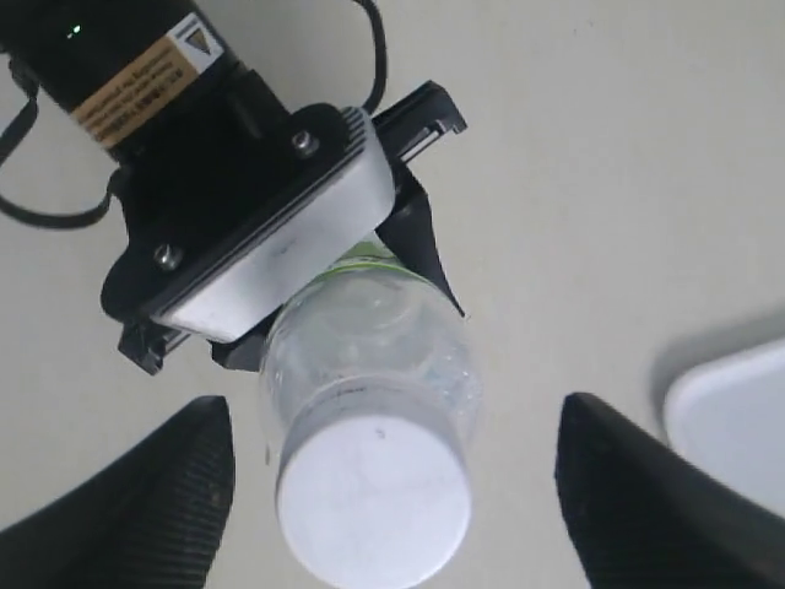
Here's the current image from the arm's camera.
Euclidean distance, fingertips → the bottle cap?
0.4 inches.
How far are the gripper fingertips from the tray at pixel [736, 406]?
12.8 inches.
